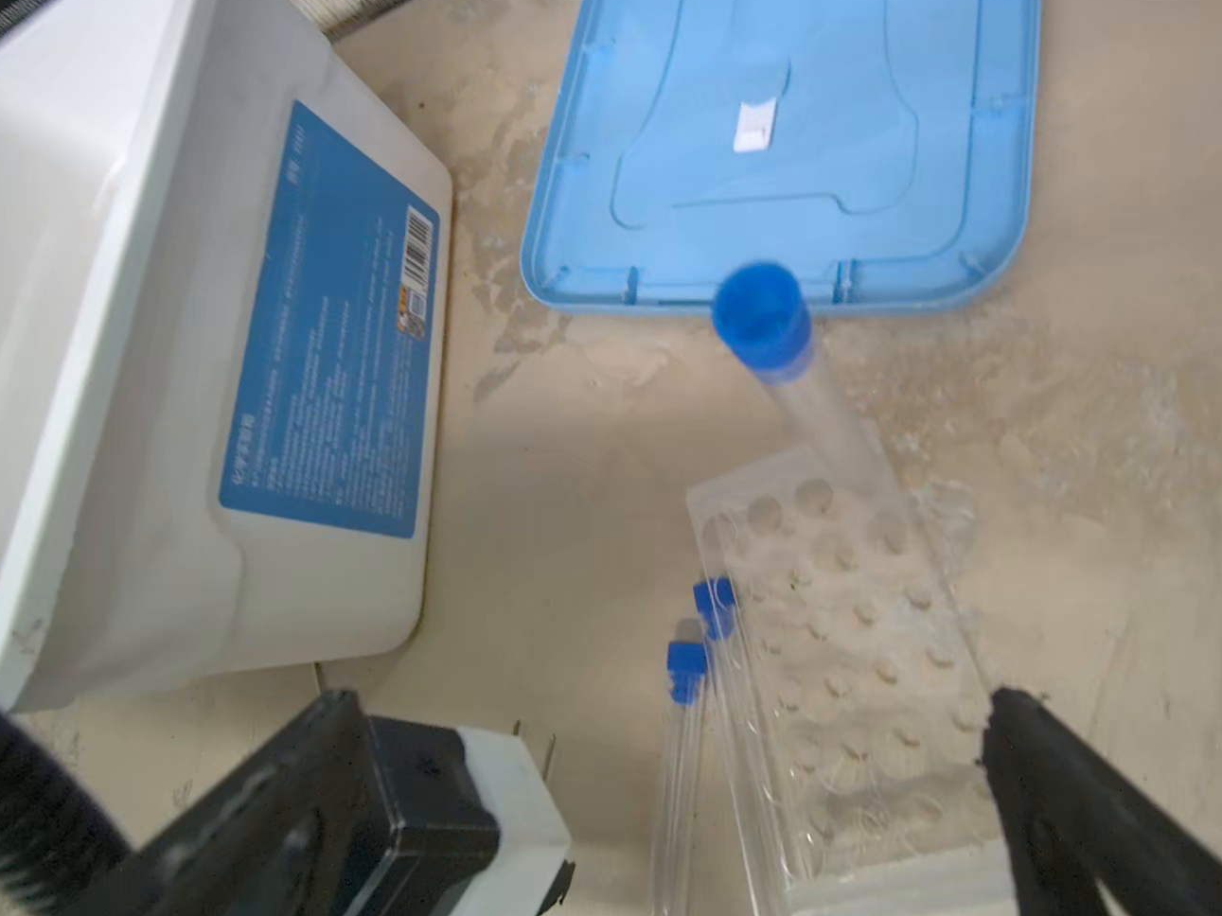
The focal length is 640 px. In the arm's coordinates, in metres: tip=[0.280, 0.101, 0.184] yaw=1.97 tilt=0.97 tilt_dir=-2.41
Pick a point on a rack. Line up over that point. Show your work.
Rack: pixel (848, 675)
Where the gripper would land: (866, 702)
Gap right in the image ≈ -0.006 m
Gap up in the image ≈ 0.009 m
Image right, in the arm's axes = (cos(yaw), sin(yaw)) = (cos(1.97), sin(1.97)) = (-0.389, 0.921)
Image up, in the arm's axes = (-sin(yaw), cos(yaw)) = (-0.921, -0.389)
Move = gap right × image right + gap up × image up = -0.006 × (-0.389, 0.921) + 0.009 × (-0.921, -0.389) = (-0.006, -0.009) m
Target = tip + move = (0.280, 0.101) + (-0.006, -0.009) = (0.274, 0.092) m
Length of the move = √((-0.006)² + (-0.009)²) = 0.011 m
Already lined up (within 0.02 m)? 0.011 < 0.02, so yes
